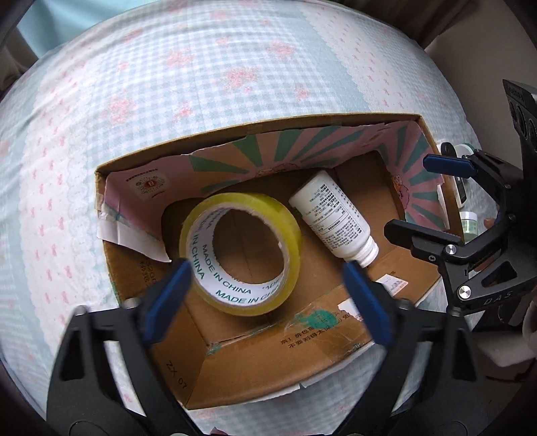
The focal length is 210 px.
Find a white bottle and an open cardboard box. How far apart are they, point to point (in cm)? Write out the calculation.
White bottle: pixel (333, 221), depth ≈ 19.2 cm
Open cardboard box: pixel (329, 349), depth ≈ 11.9 cm
Gap across the image ≈ 9.1 cm
Depth gap = 19.2 − 11.9 = 7.3 cm
Distance = √(gap across the image² + depth gap²) = √(9.1² + 7.3²) = 11.7 cm
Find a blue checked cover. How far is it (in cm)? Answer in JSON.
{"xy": [201, 84], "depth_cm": 23.3}
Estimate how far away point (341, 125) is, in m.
0.16
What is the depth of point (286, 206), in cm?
21.9
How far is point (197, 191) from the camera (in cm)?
18.4
